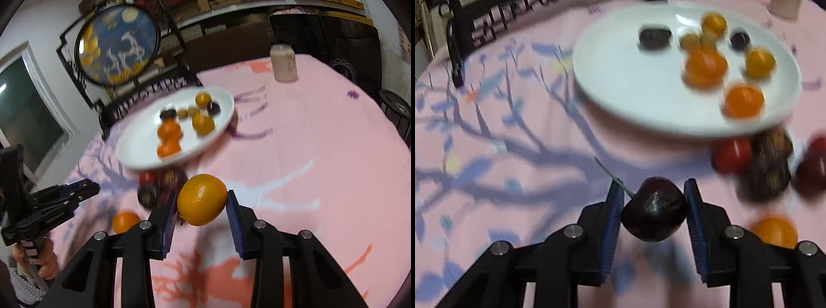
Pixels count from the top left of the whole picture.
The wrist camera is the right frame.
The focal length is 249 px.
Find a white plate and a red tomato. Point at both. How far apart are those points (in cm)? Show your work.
White plate: pixel (620, 92), depth: about 25.0 cm
Red tomato: pixel (732, 153), depth: about 18.1 cm
Gap across the image: about 10.8 cm
Depth gap = 25.0 - 18.1 = 6.9 cm
Distance = sqrt(gap across the image^2 + depth gap^2) = sqrt(10.8^2 + 6.9^2) = 12.8 cm
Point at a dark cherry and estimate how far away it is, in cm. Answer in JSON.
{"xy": [654, 216], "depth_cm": 9.8}
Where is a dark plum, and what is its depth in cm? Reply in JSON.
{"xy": [815, 172], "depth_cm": 15.9}
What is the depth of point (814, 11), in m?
0.452
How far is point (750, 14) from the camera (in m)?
0.411
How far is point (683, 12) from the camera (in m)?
0.346
